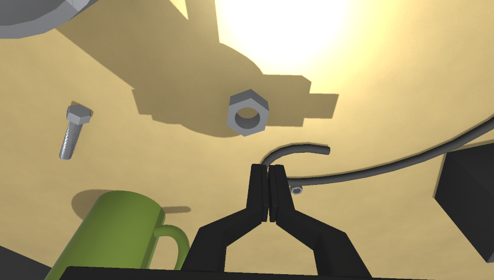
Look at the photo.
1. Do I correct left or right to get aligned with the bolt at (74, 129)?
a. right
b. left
b
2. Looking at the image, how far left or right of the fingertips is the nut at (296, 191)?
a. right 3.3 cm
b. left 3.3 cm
a
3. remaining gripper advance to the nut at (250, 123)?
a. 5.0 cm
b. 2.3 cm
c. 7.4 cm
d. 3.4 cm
a
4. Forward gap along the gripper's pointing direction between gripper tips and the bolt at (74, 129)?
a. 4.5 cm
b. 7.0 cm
a
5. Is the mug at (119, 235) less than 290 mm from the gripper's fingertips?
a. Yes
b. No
a
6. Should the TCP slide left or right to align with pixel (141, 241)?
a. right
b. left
b
